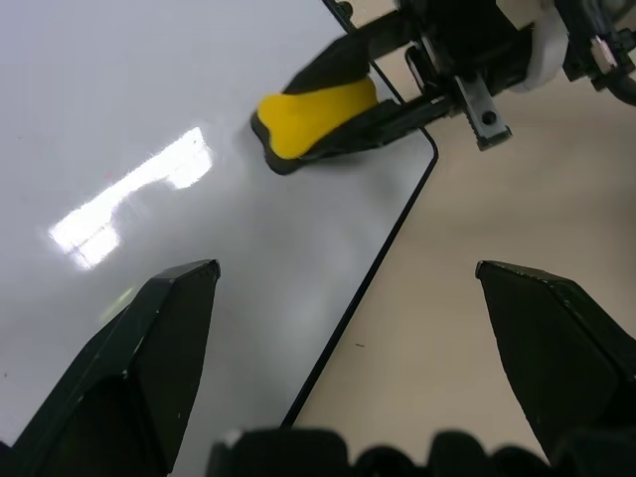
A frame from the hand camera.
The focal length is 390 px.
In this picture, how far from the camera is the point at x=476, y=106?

The point at x=476, y=106 appears at a camera distance of 15.8 centimetres.

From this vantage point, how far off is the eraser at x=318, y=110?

The eraser at x=318, y=110 has a depth from the camera of 18.0 centimetres.

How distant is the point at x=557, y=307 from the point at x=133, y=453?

Going straight from the point at x=133, y=453 to the point at x=557, y=307 covers 7.8 centimetres.

